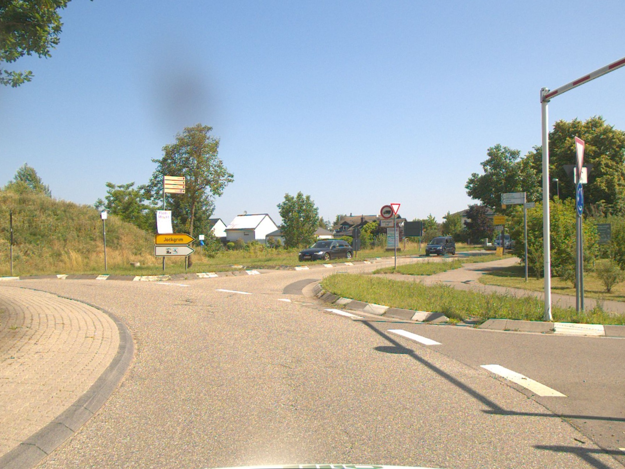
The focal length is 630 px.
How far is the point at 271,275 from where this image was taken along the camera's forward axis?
25.2 metres

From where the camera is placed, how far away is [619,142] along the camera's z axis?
5347 cm

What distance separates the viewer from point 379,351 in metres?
8.45

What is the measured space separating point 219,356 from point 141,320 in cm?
373

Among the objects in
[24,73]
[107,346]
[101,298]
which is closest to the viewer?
[24,73]

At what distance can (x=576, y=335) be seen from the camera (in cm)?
1005

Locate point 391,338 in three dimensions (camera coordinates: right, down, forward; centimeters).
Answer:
(118, 149, 950)

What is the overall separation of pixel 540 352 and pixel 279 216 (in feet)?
180

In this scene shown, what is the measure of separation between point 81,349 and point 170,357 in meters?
1.10

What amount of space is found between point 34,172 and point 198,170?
61677mm

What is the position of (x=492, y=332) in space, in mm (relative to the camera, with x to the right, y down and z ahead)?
(2978, 1538, 10500)

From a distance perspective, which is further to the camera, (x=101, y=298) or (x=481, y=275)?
(x=481, y=275)

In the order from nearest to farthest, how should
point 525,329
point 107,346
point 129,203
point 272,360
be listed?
point 272,360 → point 107,346 → point 525,329 → point 129,203

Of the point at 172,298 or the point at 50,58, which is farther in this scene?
the point at 172,298

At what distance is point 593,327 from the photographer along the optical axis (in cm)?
1050

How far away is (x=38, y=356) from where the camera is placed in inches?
289

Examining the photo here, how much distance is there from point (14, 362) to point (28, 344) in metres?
1.13

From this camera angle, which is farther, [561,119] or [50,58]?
[561,119]

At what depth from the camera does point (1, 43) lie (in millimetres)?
6238

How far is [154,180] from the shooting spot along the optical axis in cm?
2514

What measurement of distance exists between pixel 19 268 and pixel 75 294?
64.9 ft

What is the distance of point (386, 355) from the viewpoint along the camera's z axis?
819 centimetres

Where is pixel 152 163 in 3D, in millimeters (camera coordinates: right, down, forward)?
(-6534, -2776, 25623)
